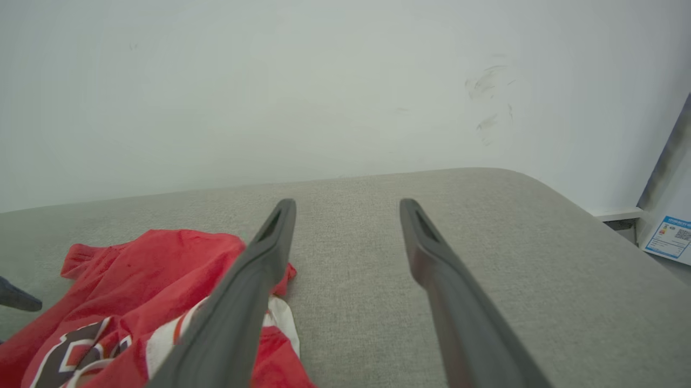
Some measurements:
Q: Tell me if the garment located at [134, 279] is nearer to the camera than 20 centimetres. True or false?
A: False.
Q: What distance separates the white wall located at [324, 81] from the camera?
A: Roughly 56.3 centimetres.
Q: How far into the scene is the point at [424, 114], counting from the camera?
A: Roughly 60.2 centimetres.
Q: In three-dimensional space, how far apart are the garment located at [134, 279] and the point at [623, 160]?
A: Roughly 103.2 centimetres.
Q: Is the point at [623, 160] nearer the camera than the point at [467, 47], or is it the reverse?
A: The point at [467, 47].
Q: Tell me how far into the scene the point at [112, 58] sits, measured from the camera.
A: Roughly 53.1 centimetres.
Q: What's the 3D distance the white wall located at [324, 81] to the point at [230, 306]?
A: Roughly 56.5 centimetres.
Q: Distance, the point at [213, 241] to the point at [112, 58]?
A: Roughly 55.4 centimetres.
